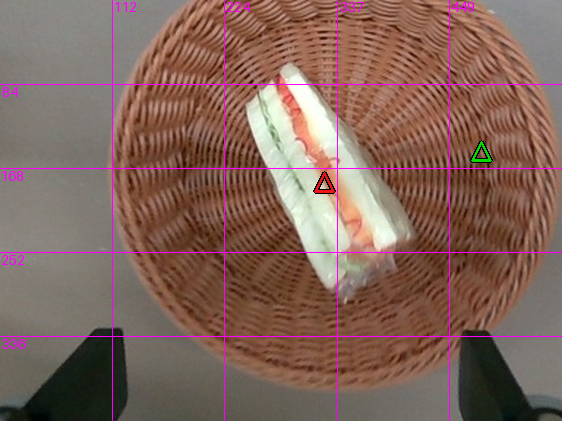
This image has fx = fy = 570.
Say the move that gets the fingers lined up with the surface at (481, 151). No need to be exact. Right by 0.12 m and up by 0.02 m.
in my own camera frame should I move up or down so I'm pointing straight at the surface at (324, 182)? Up.
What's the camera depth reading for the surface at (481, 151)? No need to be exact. 0.41 m.
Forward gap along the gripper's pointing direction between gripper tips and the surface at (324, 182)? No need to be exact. 0.16 m.
